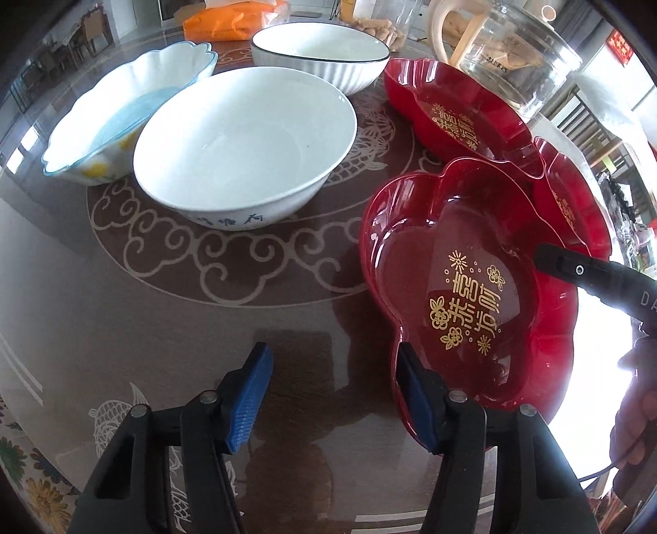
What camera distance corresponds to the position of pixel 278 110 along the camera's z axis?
0.405 feet

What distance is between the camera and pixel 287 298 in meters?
0.13

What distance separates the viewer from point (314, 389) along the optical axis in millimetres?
123

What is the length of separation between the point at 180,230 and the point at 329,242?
94mm

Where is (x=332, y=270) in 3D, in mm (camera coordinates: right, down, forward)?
(0, -7, 142)

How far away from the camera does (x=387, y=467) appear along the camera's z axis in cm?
11.5

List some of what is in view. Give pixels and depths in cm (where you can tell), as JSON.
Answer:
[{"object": "plain white bowl", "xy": [242, 144], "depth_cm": 13.1}, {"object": "scalloped bowl", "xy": [123, 111]}]

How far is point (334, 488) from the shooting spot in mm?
108

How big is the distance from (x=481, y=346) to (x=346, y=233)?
11.2cm

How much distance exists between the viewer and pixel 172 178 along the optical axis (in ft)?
0.34

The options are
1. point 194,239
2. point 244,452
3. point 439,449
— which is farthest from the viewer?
point 194,239

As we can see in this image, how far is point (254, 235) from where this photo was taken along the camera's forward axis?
0.460 feet

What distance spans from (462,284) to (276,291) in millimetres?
113

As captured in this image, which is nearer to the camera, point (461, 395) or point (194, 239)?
point (461, 395)

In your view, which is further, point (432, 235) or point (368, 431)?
point (432, 235)

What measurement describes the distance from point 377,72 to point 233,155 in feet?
0.42

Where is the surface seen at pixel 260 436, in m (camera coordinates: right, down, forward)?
(-0.038, 0.081, 0.111)

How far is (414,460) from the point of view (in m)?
0.12
